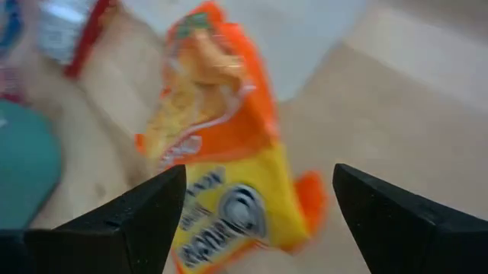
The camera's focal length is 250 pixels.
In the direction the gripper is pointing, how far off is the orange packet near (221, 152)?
0.3 inches
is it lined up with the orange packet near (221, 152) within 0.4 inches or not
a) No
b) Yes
a) No
